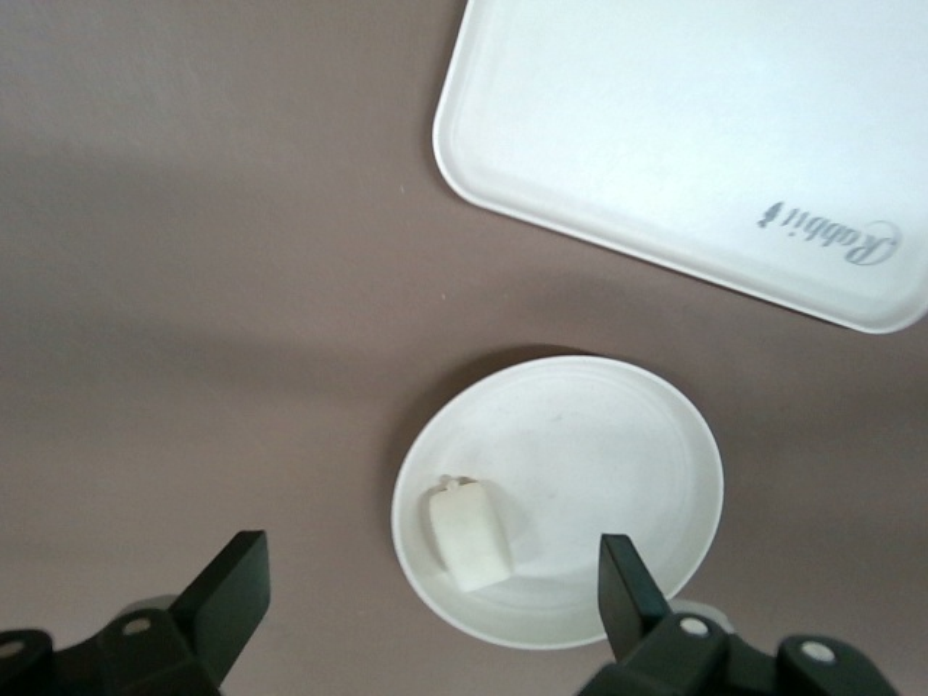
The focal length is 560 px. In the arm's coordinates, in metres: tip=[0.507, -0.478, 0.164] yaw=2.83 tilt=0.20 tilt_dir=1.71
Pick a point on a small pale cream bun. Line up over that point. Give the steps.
Small pale cream bun: pixel (471, 534)
Where the gripper would land: (424, 386)
Offset right in the picture ≈ 0.023 m
Offset up in the picture ≈ -0.077 m
Picture right, in the arm's axes = (cos(yaw), sin(yaw)) = (cos(2.83), sin(2.83)) = (-0.952, 0.307)
Picture up, in the arm's axes = (-sin(yaw), cos(yaw)) = (-0.307, -0.952)
Move = offset right · picture right + offset up · picture up = 0.023 · (-0.952, 0.307) + (-0.077) · (-0.307, -0.952) = (0.002, 0.080) m
New position = tip + move = (0.507, -0.478) + (0.002, 0.080) = (0.509, -0.398) m
Length of the move = √(0.002² + 0.080²) = 0.080 m
Lined up before the move (within 0.02 m)? 0.080 ≥ 0.02, so no
